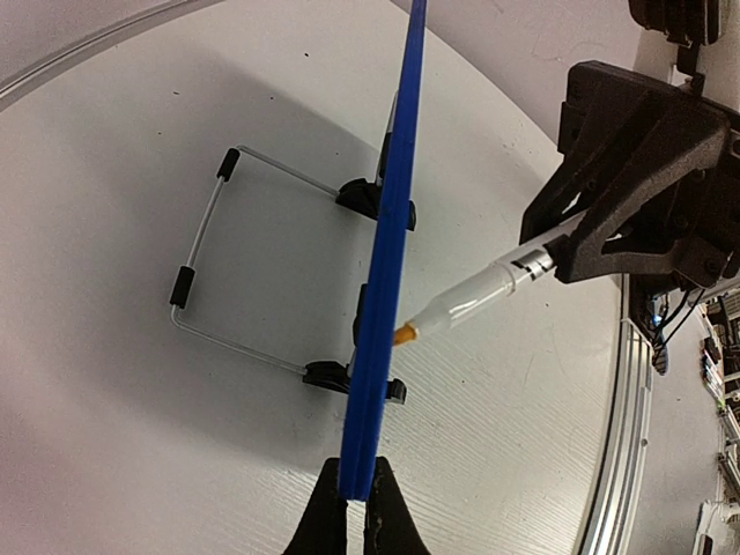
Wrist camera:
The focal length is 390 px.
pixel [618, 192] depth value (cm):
9
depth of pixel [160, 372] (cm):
22
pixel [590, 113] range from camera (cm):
12
